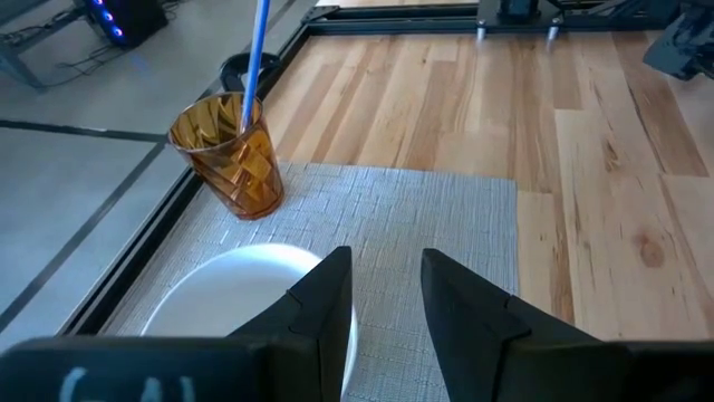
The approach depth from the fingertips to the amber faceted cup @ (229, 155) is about 23 cm.
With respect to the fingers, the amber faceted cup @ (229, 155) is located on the left.
